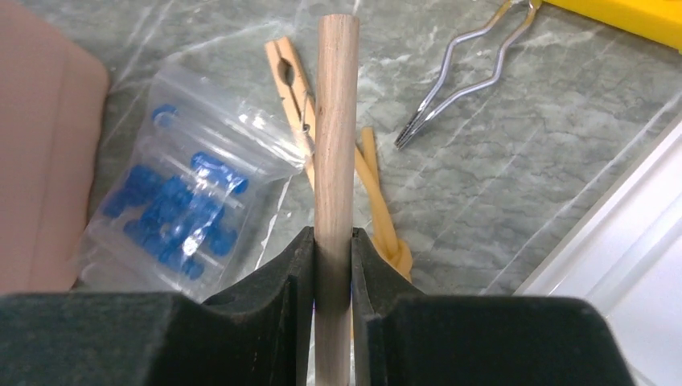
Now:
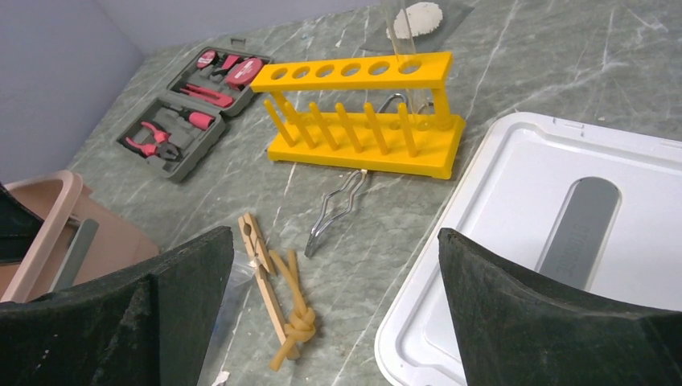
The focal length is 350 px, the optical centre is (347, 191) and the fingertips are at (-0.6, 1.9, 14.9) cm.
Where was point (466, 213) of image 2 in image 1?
out of view
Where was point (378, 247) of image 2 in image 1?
[528, 159]
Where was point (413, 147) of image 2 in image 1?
out of view
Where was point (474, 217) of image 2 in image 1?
out of view
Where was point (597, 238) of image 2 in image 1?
out of view
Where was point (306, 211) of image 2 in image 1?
[398, 56]
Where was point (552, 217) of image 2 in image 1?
out of view
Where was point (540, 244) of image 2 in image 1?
out of view
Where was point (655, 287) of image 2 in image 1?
out of view
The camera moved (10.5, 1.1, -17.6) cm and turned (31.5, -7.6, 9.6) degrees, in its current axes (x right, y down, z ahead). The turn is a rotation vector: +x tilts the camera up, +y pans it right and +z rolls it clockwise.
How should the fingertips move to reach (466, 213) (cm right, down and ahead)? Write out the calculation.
Match in image 1: out of view, so can't triangulate
Depth by eye ≈ 32.1 cm
Right of the camera = (x − centre x) × depth ÷ focal length = (466 − 347) × 32.1 ÷ 350 = 10.9 cm
Down from the camera = (y − centre y) × depth ÷ focal length = (213 − 191) × 32.1 ÷ 350 = 2.0 cm
Offset = (right, down, depth) − fingertips = (10.9, 2.0, 32.1) − (-0.6, 1.9, 14.9) = (11.5, 0.1, 17.2) cm
Between the fingers? no
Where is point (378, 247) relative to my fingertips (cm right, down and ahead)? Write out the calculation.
Match in image 1: (528, 159)
Lens distortion: small
With the camera's turn undone = (528, 159) rotated by (-31.5, 7.6, -9.6) degrees = (620, 327)
Parallax in x = 620 − 378 = 242 px
Pixels from centre = 620 − 347 = 273 px
Depth = (focal length × move right − pixels from centre × move ahead) ÷ parallax = (350 × 10.5 − 273 × (-17.6)) ÷ 242 = (3675 − (-4804.8)) ÷ 242 = 8479.8 ÷ 242 = 35.0 cm
Right of the camera = (x − centre x) × depth ÷ focal length = (378 − 347) × 35.0 ÷ 350 = 3.1 cm
Down from the camera = (y − centre y) × depth ÷ focal length = (247 − 191) × 35.0 ÷ 350 = 5.6 cm
Offset = (right, down, depth) − fingertips = (3.1, 5.6, 35.0) − (-0.6, 1.9, 14.9) = (3.7, 3.7, 20.1) cm
Between the fingers? no
